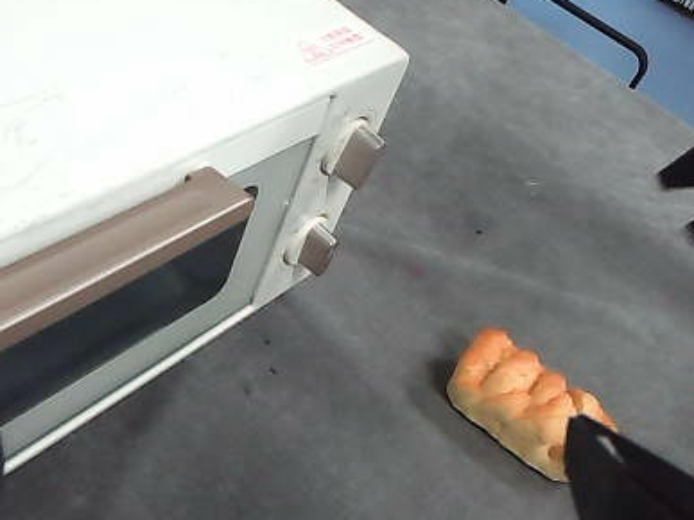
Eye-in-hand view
<question>What lateral offset separates the bread at (x=501, y=390) from the gripper's fingertips?</question>
<answer>Right: 13.2 centimeters</answer>
<question>How much more forward travel do the fingers need to be level with the bread at (x=501, y=390)?</question>
<answer>Roughly 33.8 centimeters</answer>
